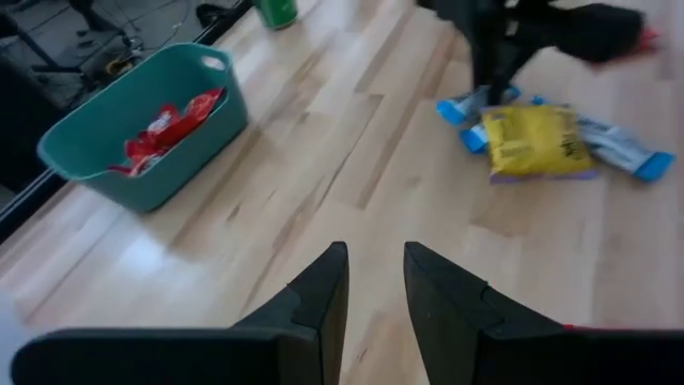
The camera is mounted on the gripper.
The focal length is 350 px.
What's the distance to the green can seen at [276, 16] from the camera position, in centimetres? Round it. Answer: 55
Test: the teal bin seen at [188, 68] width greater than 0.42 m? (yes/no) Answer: No.
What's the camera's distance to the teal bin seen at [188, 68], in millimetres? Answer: 453
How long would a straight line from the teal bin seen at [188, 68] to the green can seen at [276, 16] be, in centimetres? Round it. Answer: 18
